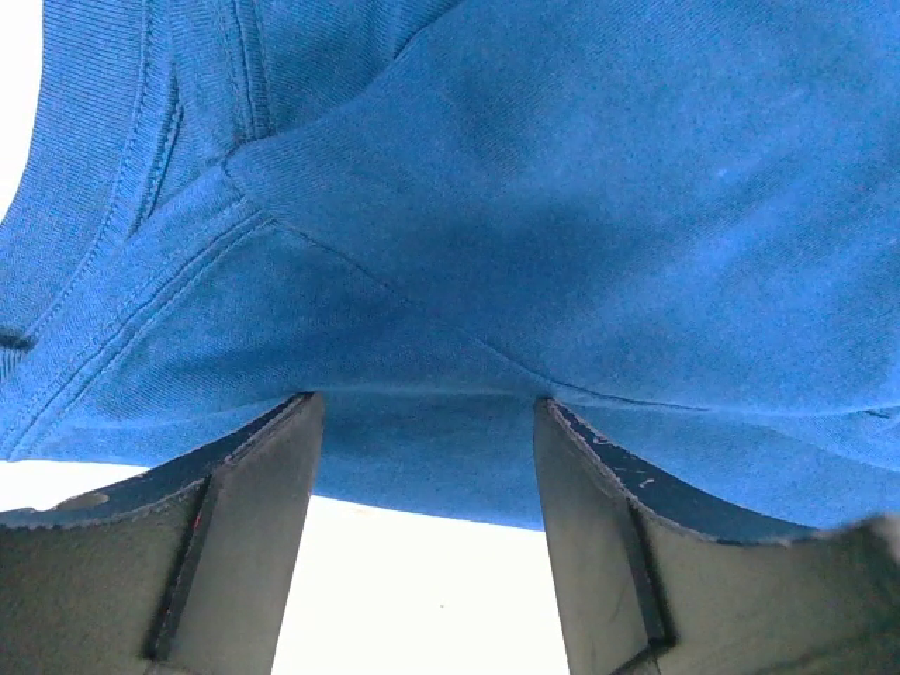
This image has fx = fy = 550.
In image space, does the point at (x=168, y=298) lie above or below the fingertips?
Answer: The point at (x=168, y=298) appears above the fingertips in the photo.
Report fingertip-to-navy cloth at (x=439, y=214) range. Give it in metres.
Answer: 0.052 m, roughly.
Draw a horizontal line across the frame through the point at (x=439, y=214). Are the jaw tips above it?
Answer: No.
